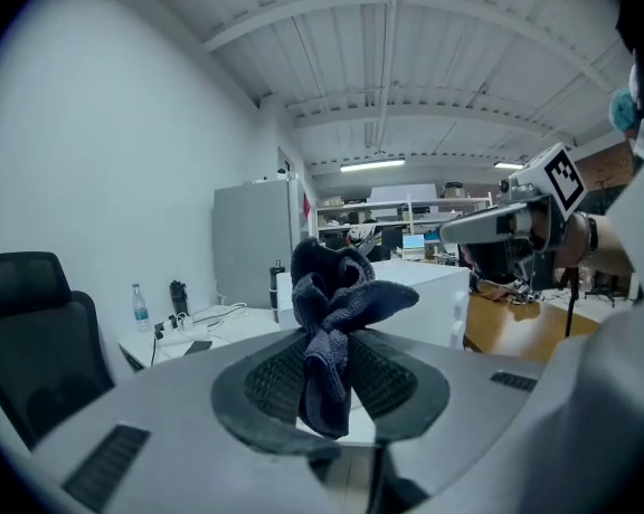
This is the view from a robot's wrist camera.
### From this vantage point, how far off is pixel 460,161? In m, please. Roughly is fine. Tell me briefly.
Around 2.8 metres.

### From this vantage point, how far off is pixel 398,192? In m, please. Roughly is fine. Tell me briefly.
Around 3.7 metres.

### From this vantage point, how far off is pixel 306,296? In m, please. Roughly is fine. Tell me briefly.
Around 0.1 metres.

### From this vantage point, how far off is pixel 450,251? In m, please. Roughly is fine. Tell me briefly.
Around 2.8 metres.

